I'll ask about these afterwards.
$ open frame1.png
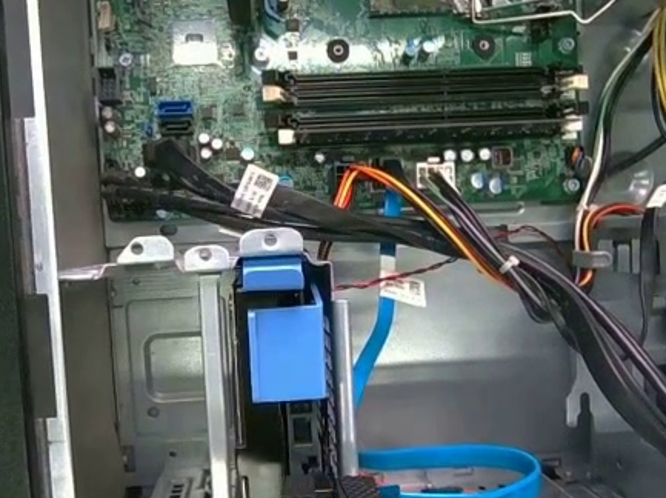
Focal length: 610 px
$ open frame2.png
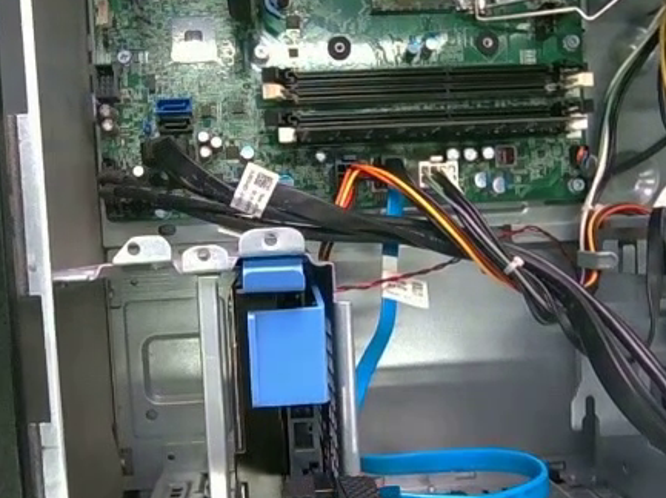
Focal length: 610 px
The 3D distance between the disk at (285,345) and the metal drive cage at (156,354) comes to 7 inches.
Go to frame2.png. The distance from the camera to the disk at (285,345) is 6 inches.
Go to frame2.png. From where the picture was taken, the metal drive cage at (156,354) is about 12 inches away.
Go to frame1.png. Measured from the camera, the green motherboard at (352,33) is 12 inches away.
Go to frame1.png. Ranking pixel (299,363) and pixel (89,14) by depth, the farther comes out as pixel (89,14).
